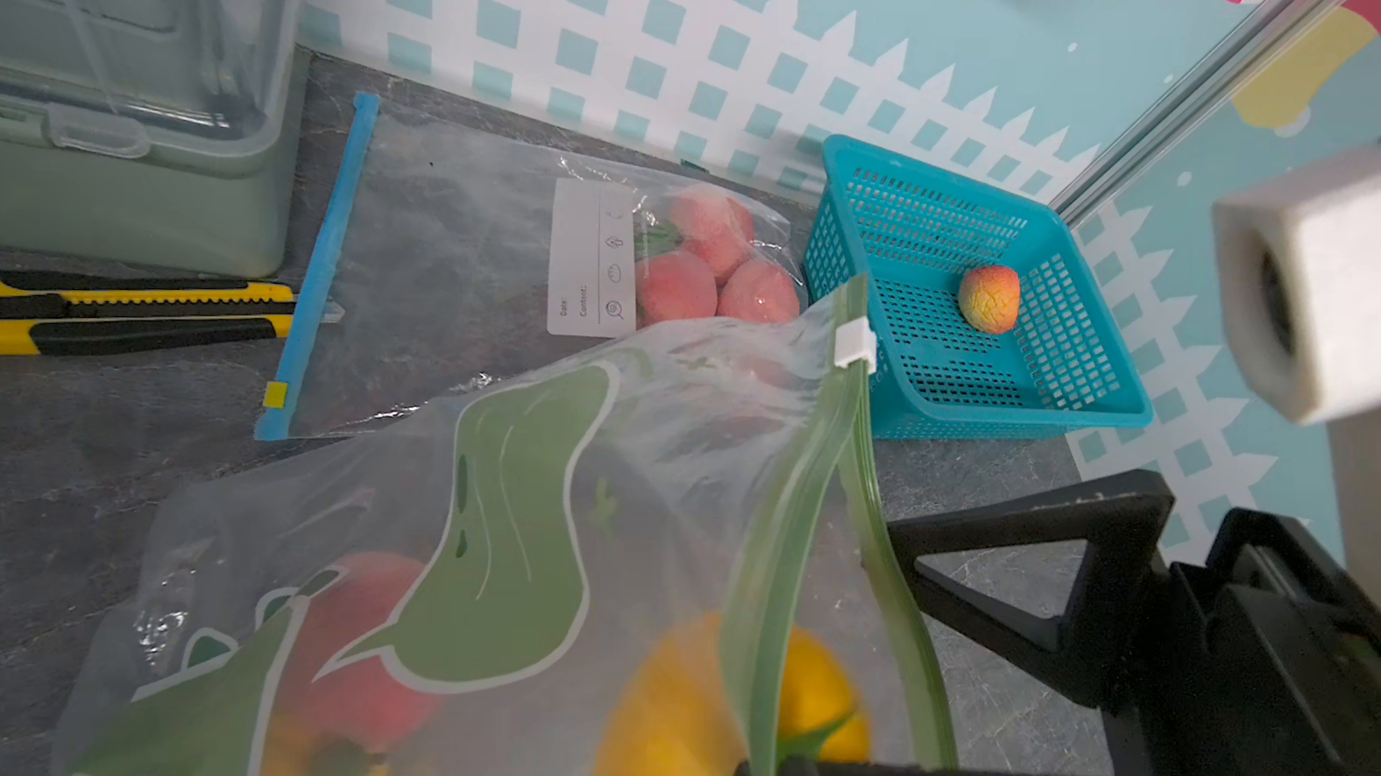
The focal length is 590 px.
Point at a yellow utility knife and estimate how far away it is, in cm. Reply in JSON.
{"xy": [104, 310], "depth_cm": 29.1}
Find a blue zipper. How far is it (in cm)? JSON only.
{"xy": [324, 254], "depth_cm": 35.9}
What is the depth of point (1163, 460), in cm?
67.5
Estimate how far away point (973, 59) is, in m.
0.579
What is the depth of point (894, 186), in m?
0.569
